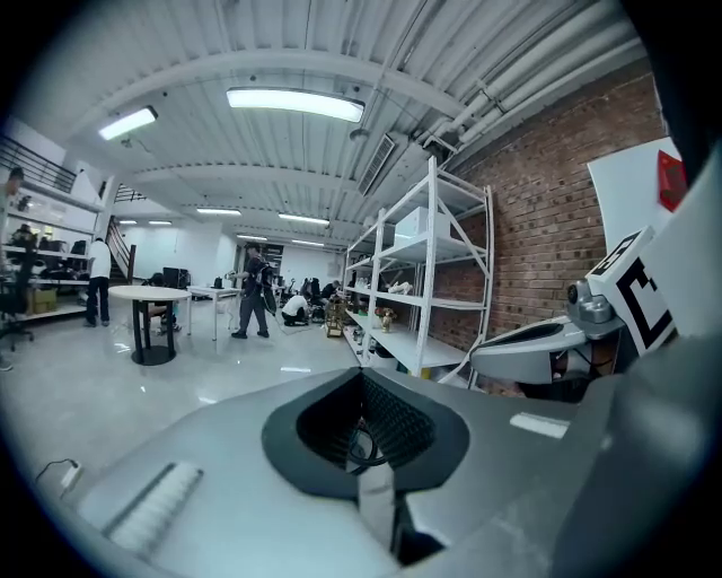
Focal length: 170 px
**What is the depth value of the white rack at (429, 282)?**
94 centimetres

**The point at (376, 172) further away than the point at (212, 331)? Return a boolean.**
false

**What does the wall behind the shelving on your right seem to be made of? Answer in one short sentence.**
The wall seems to be made of brick.

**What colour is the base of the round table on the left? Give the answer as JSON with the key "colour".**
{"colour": "black"}

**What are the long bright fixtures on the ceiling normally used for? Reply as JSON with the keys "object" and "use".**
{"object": "ceiling lights", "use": "lighting the room"}

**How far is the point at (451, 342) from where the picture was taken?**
148 centimetres

